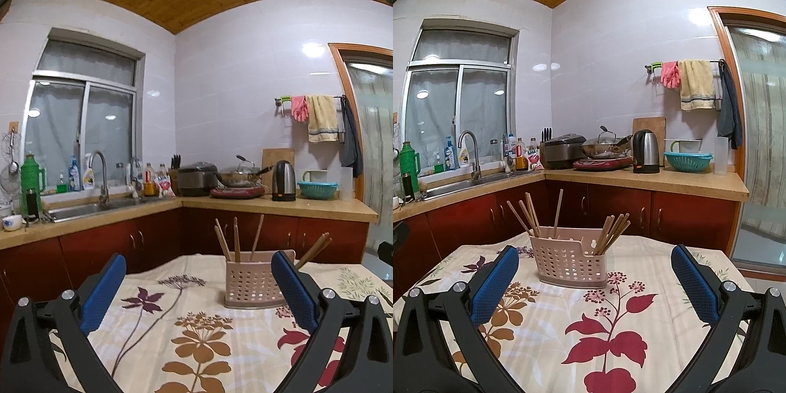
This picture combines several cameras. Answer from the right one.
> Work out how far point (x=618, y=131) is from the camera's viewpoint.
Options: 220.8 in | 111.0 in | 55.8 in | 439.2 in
55.8 in
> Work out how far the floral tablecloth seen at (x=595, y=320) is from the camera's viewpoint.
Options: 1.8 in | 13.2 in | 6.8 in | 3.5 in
13.2 in
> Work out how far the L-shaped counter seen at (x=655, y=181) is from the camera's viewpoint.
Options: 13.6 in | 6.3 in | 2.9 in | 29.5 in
29.5 in
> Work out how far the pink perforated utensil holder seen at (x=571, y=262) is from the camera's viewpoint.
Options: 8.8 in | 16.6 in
16.6 in
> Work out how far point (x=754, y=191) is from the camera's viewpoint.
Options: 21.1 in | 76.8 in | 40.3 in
40.3 in
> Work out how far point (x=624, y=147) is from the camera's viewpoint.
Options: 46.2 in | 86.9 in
46.2 in
